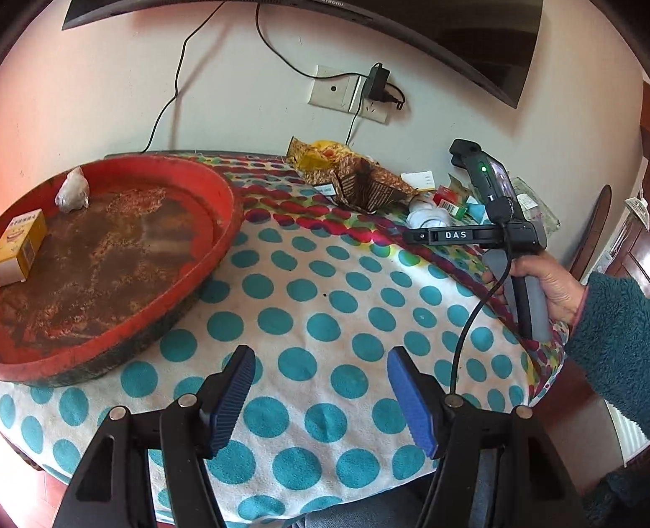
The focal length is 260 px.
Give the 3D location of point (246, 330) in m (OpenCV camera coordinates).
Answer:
(-0.052, 0.044, 0.162)

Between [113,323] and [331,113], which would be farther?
[331,113]

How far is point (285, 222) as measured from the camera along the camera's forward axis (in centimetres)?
28.3

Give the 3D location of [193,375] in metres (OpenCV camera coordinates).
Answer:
(-0.077, 0.064, 0.125)

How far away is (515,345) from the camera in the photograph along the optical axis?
0.643 ft

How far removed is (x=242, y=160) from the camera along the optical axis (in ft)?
1.366

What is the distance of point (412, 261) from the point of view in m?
0.266

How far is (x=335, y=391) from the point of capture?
0.472 feet

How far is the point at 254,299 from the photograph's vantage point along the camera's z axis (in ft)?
0.606

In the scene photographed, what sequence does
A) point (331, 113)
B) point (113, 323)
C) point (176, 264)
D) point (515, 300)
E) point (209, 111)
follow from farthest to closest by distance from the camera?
1. point (331, 113)
2. point (209, 111)
3. point (515, 300)
4. point (176, 264)
5. point (113, 323)

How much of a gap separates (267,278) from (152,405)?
0.132 metres

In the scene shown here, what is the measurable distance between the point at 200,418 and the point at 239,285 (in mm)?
137

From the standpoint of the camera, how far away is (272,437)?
0.111 m

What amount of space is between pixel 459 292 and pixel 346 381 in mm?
158

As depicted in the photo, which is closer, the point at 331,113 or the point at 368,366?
the point at 368,366

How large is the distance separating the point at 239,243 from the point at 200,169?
0.406 feet

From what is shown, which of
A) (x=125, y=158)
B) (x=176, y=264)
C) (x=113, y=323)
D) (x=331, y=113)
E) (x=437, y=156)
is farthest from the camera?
(x=437, y=156)

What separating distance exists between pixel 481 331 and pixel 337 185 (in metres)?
0.239

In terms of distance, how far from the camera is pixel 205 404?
66mm

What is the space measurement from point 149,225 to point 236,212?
108mm

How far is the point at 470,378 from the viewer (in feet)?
0.562

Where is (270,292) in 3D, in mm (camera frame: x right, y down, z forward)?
(-42, 22, 195)

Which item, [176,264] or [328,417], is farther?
[176,264]
